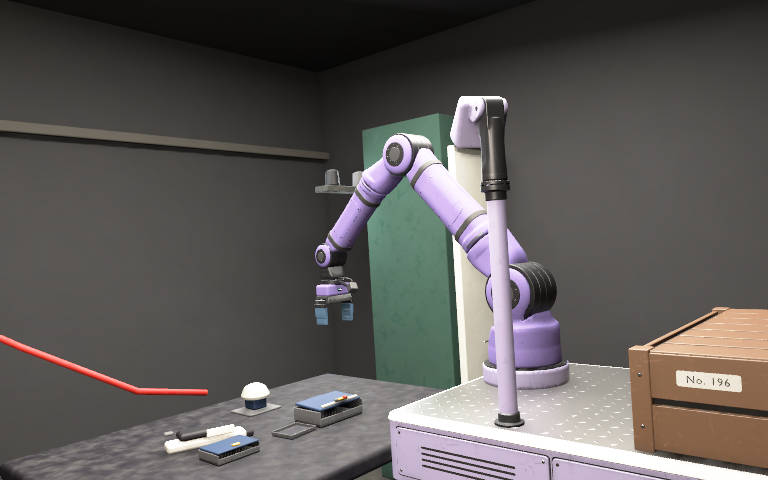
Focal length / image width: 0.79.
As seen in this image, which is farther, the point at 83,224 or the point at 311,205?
the point at 311,205

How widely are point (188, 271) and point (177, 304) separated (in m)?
0.187

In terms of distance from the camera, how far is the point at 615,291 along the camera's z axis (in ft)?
9.419

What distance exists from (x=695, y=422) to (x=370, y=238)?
2.554 meters

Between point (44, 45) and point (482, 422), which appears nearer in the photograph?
point (482, 422)

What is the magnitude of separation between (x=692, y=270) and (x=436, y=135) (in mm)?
1310

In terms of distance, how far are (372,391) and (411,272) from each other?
102.6cm

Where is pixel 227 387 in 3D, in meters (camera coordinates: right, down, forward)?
(-0.890, 0.839, 3.485)

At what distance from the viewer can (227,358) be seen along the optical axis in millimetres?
3494

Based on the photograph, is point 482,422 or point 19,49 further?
point 19,49

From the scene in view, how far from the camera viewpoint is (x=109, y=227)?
3.019 meters

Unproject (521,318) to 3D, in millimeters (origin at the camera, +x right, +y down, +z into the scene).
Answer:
(296, 169, 1319)

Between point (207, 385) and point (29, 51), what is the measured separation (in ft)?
6.163

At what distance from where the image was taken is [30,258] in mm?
2744

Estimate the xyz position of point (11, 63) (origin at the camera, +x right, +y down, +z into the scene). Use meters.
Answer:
(-1.656, -0.785, 2.723)

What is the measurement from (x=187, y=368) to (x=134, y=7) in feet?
6.033

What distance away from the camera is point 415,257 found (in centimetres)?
313.7

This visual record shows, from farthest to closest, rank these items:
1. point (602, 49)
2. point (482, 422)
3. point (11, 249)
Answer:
point (602, 49) → point (11, 249) → point (482, 422)

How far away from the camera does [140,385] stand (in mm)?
3100

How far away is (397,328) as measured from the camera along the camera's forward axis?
3.232 metres

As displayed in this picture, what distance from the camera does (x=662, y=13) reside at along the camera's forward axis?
2.693 metres

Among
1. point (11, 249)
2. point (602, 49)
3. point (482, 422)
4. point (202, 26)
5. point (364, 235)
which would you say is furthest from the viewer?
point (364, 235)

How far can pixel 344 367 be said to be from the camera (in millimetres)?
4070
